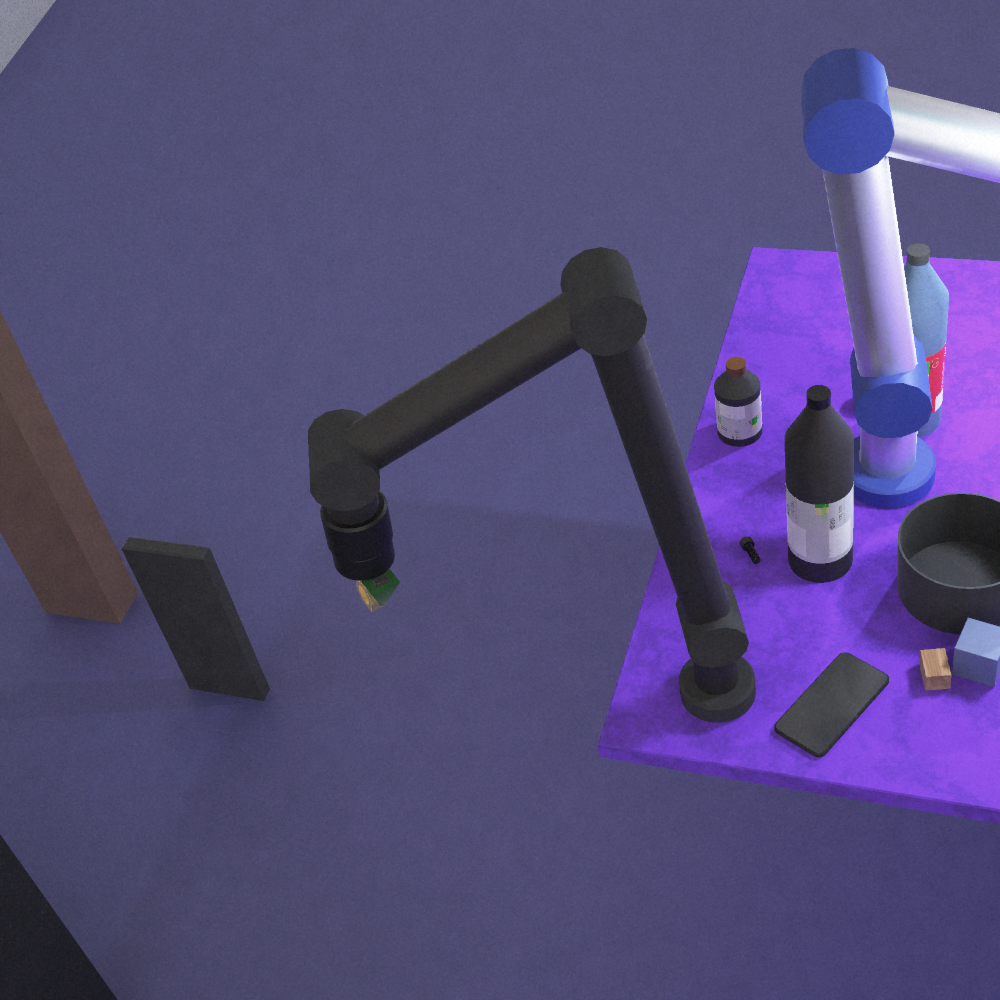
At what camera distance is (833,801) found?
2.909 metres

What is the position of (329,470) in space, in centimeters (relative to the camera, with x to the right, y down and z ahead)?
(-17.7, -3.1, 159.2)

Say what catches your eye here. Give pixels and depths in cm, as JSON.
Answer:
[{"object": "phone", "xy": [831, 704], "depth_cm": 195.2}]

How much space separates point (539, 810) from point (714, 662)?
3.915 feet

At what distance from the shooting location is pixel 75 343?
4.302 meters

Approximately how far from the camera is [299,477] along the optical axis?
3772 mm

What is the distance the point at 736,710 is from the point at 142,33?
4.400 meters

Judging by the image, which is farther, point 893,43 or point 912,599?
point 893,43

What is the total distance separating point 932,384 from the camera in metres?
2.201

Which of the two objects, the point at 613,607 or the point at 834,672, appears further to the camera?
the point at 613,607

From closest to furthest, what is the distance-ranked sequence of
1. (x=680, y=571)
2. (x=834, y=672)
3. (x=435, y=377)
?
1. (x=435, y=377)
2. (x=680, y=571)
3. (x=834, y=672)

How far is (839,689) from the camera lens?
1.967m

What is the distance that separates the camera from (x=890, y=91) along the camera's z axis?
5.837 feet

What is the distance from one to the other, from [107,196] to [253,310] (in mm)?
874

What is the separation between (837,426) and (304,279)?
8.717 feet

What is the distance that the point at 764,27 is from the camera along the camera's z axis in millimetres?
4915

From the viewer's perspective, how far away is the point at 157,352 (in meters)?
4.215

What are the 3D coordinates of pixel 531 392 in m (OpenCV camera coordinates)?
(0.079, -0.270, 3.859)
